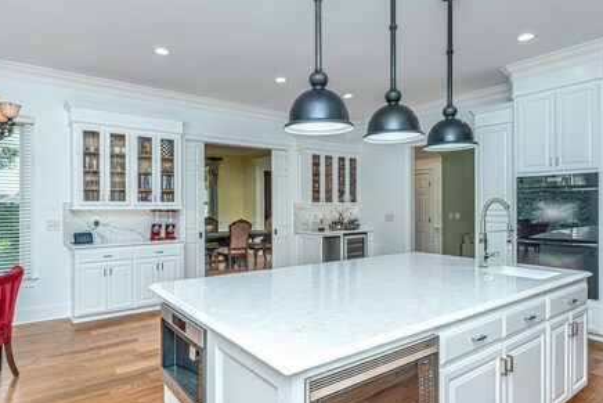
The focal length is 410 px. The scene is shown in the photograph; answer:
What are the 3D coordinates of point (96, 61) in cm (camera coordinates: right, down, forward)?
(-211, -142, 421)

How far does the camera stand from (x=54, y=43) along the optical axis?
12.3ft

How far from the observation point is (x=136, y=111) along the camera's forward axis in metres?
5.16

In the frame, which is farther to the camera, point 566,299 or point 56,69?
point 56,69

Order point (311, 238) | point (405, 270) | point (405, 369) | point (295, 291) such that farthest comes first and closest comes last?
point (311, 238)
point (405, 270)
point (295, 291)
point (405, 369)

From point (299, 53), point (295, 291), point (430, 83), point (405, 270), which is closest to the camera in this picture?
point (295, 291)

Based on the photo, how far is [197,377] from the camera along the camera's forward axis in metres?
1.85

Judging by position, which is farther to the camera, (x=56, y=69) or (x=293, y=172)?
(x=293, y=172)

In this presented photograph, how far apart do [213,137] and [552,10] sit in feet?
13.5

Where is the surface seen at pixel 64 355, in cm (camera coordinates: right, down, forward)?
(-207, 135, 347)

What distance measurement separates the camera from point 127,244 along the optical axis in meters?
4.70

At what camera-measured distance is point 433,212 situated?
8475 millimetres

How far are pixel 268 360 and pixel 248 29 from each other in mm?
3019

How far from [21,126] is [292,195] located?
366 cm

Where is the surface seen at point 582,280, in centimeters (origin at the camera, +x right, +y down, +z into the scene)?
(182, 51, 264)

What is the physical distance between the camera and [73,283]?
438cm

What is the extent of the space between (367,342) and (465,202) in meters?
6.59

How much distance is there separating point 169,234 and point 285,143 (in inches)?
91.2

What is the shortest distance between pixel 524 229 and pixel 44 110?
5.31 metres

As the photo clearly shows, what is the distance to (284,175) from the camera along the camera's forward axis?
651 cm

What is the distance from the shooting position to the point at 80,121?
4.56 m

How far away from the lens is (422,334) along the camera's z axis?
5.11 feet

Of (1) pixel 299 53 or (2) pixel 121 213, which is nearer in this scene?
(1) pixel 299 53
